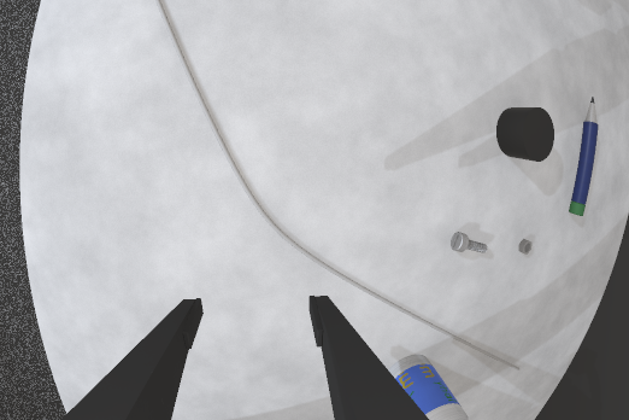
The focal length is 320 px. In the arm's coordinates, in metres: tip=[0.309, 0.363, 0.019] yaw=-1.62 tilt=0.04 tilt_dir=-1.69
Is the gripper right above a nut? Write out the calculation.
Nut: at (524, 246)
Where the gripper would land: (255, 240)
Offset right in the picture ≈ 0.245 m
Offset up in the picture ≈ -0.025 m
Picture right, in the arm's axes = (cos(yaw), sin(yaw)) = (cos(-1.62), sin(-1.62)) = (-0.049, -0.999)
Picture up, in the arm's axes = (-sin(yaw), cos(yaw)) = (0.999, -0.049)
Move = offset right * picture right + offset up * picture up = 0.245 * (-0.049, -0.999) + (-0.025) * (0.999, -0.049) = (-0.037, -0.244) m
New position = tip + move = (0.309, 0.363) + (-0.037, -0.244) = (0.272, 0.119) m
Length of the move = sqrt((-0.037)^2 + (-0.244)^2) = 0.247 m
Lined up (within 0.02 m)? 0.247 >= 0.02, so no
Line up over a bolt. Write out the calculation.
Bolt: at (463, 243)
Where the gripper would land: (255, 240)
Offset right in the picture ≈ 0.158 m
Offset up in the picture ≈ -0.009 m
Picture right, in the arm's axes = (cos(yaw), sin(yaw)) = (cos(-1.62), sin(-1.62)) = (-0.049, -0.999)
Picture up, in the arm's axes = (-sin(yaw), cos(yaw)) = (0.999, -0.049)
Move = offset right * picture right + offset up * picture up = 0.158 * (-0.049, -0.999) + (-0.009) * (0.999, -0.049) = (-0.017, -0.157) m
New position = tip + move = (0.309, 0.363) + (-0.017, -0.157) = (0.292, 0.206) m
Length of the move = sqrt((-0.017)^2 + (-0.157)^2) = 0.158 m
Lined up to begin with (within 0.02 m)? 0.158 >= 0.02, so no
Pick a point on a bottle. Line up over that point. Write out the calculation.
Bottle: at (435, 402)
Where the gripper would land: (255, 240)
Offset right in the picture ≈ 0.131 m
Offset up in the picture ≈ -0.126 m
Picture right, in the arm's axes = (cos(yaw), sin(yaw)) = (cos(-1.62), sin(-1.62)) = (-0.049, -0.999)
Picture up, in the arm's axes = (-sin(yaw), cos(yaw)) = (0.999, -0.049)
Move = offset right * picture right + offset up * picture up = 0.131 * (-0.049, -0.999) + (-0.126) * (0.999, -0.049) = (-0.132, -0.125) m
New position = tip + move = (0.309, 0.363) + (-0.132, -0.125) = (0.177, 0.238) m
Length of the move = sqrt((-0.132)^2 + (-0.125)^2) = 0.182 m
Lined up to begin with (within 0.02 m)? 0.182 >= 0.02, so no
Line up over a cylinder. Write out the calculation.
Cylinder: at (525, 133)
Where the gripper would land: (255, 240)
Offset right in the picture ≈ 0.200 m
Offset up in the picture ≈ 0.078 m
Picture right, in the arm's axes = (cos(yaw), sin(yaw)) = (cos(-1.62), sin(-1.62)) = (-0.049, -0.999)
Picture up, in the arm's axes = (-sin(yaw), cos(yaw)) = (0.999, -0.049)
Move = offset right * picture right + offset up * picture up = 0.200 * (-0.049, -0.999) + 0.078 * (0.999, -0.049) = (0.068, -0.204) m
New position = tip + move = (0.309, 0.363) + (0.068, -0.204) = (0.377, 0.159) m
Length of the move = sqrt(0.068^2 + (-0.204)^2) = 0.215 m
Lined up to begin with (within 0.02 m)? 0.215 >= 0.02, so no
